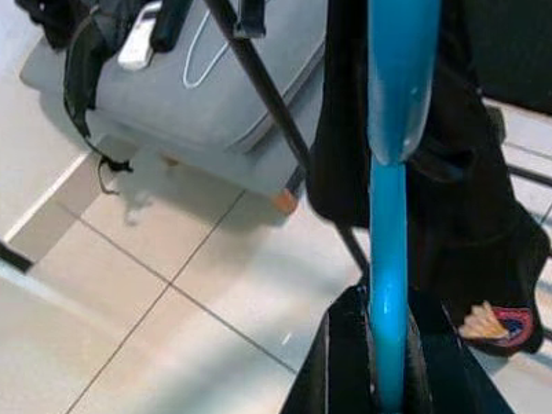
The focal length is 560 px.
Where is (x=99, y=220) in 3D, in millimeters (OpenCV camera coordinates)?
(-399, 32, 1301)

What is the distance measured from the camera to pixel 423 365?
0.07 m

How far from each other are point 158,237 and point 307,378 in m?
1.17

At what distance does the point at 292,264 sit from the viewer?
1051mm

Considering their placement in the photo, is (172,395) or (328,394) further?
(172,395)

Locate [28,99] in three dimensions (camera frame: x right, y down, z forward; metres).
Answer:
(-0.499, -0.217, 1.178)

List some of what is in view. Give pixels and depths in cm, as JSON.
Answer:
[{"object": "blue bar", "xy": [388, 249], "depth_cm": 7.9}]

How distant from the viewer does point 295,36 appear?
0.84 meters

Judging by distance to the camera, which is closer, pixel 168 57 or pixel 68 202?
pixel 168 57

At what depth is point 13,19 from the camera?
109.9 cm

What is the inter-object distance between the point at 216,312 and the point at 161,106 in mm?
411

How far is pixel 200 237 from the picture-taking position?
1.17m

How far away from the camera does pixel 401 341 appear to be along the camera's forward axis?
0.08 metres

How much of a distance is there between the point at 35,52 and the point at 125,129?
28.9 centimetres

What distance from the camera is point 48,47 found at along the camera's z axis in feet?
3.51

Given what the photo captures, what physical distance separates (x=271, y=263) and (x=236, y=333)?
148mm

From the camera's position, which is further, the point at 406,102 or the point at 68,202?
the point at 68,202

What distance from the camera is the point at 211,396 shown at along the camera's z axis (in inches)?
38.66
